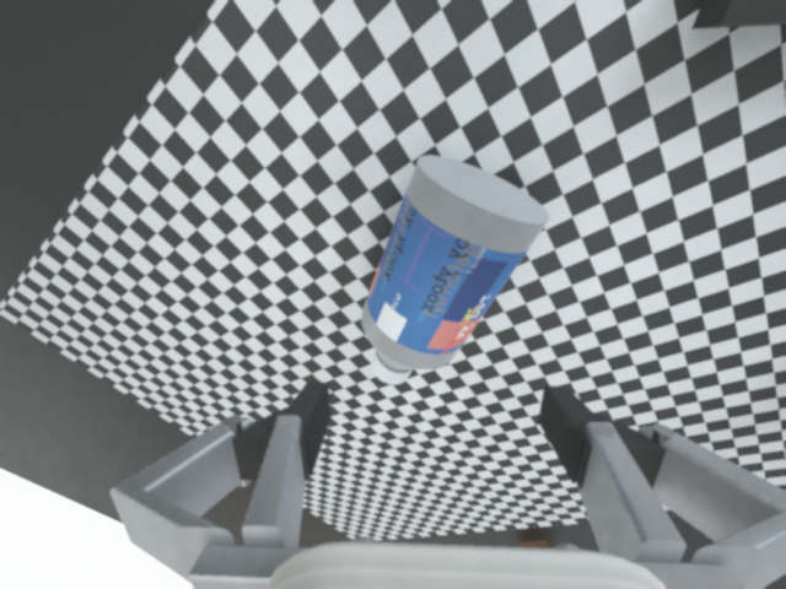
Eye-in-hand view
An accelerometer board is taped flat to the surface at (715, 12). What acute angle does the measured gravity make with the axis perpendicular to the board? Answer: 90 degrees
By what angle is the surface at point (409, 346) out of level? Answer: 5 degrees
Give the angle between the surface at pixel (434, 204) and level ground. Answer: 39 degrees
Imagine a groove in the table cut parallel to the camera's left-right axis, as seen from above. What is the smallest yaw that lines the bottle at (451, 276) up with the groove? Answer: 71 degrees
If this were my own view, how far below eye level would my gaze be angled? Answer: 54 degrees
